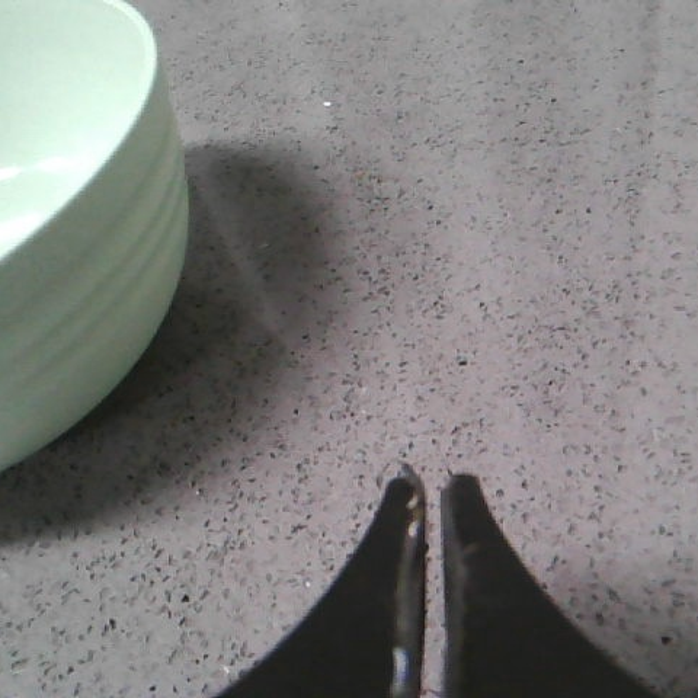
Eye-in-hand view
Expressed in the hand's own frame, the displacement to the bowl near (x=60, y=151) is fourteen centimetres to the left, four centimetres up and twenty centimetres forward.
